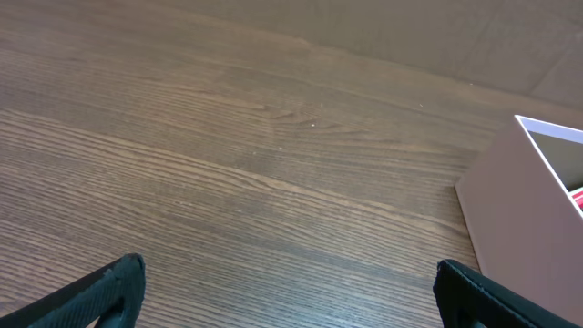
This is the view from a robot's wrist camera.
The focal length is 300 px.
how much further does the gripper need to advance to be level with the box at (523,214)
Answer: Approx. 0.13 metres
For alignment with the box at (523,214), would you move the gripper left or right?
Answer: Right
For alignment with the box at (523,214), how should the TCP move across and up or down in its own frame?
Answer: Right: 0.19 metres / down: 0.07 metres
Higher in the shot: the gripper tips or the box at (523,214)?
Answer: The box at (523,214)
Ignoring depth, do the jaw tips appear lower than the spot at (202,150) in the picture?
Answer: Yes
